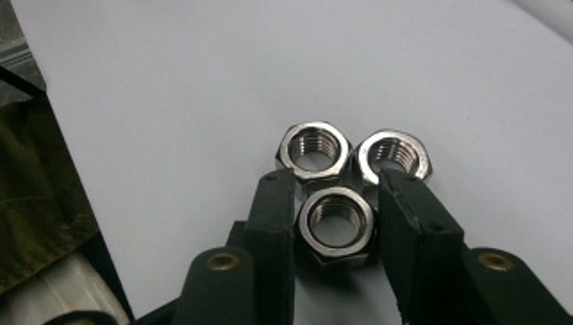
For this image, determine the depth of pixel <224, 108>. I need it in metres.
0.142 metres
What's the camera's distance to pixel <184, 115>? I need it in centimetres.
14.2 centimetres
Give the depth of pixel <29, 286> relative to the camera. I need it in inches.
6.0 inches
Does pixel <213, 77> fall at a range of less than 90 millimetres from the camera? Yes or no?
no
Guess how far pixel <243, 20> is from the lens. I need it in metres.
0.166 metres
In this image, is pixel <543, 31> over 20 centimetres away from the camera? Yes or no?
no
